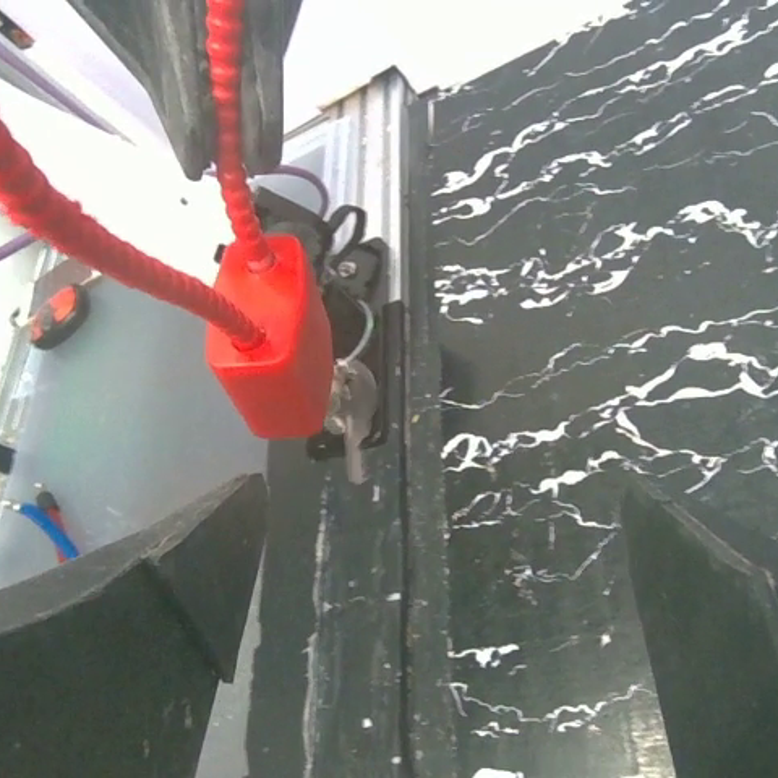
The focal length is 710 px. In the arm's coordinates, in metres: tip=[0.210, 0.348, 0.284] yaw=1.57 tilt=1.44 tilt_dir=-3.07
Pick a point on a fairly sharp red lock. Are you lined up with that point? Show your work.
Fairly sharp red lock: pixel (276, 349)
Going straight down, the gripper lands at: (690, 676)
Offset right in the image ≈ -0.016 m
Offset up in the image ≈ 0.016 m
Image right, in the arm's axes = (cos(yaw), sin(yaw)) = (cos(1.57), sin(1.57)) = (0.001, 1.000)
Image up, in the arm's axes = (-sin(yaw), cos(yaw)) = (-1.000, 0.001)
Move = offset right × image right + offset up × image up = -0.016 × (0.001, 1.000) + 0.016 × (-1.000, 0.001) = (-0.016, -0.016) m
New position = tip + move = (0.210, 0.348) + (-0.016, -0.016) = (0.194, 0.332) m
Length of the move = √((-0.016)² + (-0.016)²) = 0.023 m
Lined up (within 0.02 m)? 0.023 ≥ 0.02, so no
